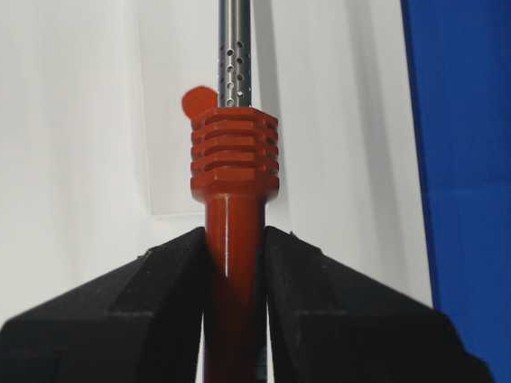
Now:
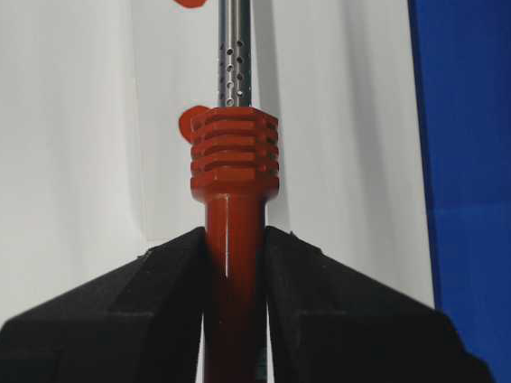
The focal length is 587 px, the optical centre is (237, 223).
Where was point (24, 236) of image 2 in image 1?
[33, 212]
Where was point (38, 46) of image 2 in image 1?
[48, 33]
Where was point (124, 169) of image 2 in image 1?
[129, 149]
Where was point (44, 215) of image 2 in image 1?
[53, 192]
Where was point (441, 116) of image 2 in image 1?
[434, 102]
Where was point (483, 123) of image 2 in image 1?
[474, 109]
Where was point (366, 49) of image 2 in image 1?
[361, 37]
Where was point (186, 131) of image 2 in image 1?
[190, 110]
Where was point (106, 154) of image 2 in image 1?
[113, 134]
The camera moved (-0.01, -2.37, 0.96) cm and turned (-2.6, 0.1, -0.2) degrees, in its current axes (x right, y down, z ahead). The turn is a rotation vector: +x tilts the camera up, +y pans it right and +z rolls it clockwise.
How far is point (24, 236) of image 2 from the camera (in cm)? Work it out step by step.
Match in image 1: (33, 212)
Lens distortion: small
Corrected for the turn = (33, 212) rotated by (2.6, -0.1, 0.2) degrees = (32, 185)
Disparity in y = 185 − 236 = -51 px
Pixels from centre = 185 − 223 = -38 px
Depth = (focal length × move down − pixels from centre × move ahead) / disparity = (587 × (-2.37) − (-38) × 0.96) / (-51) = (-1391.19 − (-36.48)) / (-51) = -1354.71 / (-51) = 26.6 cm
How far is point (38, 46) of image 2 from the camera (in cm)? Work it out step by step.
Match in image 1: (48, 33)
Lens distortion: small
Corrected for the turn = (48, 33) rotated by (2.6, -0.1, 0.2) degrees = (45, 2)
Disparity in y = 2 − 46 = -44 px
Pixels from centre = 2 − 223 = -221 px
Depth = (focal length × move down − pixels from centre × move ahead) / disparity = (587 × (-2.37) − (-221) × 0.96) / (-44) = (-1391.19 − (-212.16)) / (-44) = -1179.03 / (-44) = 26.8 cm
